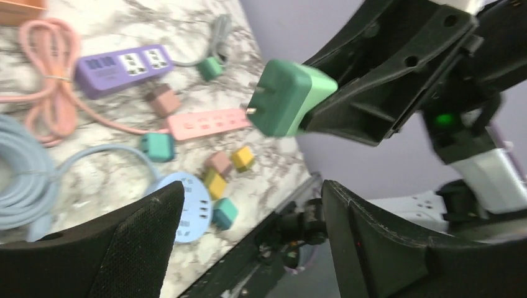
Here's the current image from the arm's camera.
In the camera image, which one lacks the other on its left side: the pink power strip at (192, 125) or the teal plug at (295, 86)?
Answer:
the pink power strip
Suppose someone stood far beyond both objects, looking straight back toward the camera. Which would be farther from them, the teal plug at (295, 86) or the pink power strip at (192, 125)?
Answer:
the teal plug
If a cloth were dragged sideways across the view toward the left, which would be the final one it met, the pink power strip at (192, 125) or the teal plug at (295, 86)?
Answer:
the pink power strip
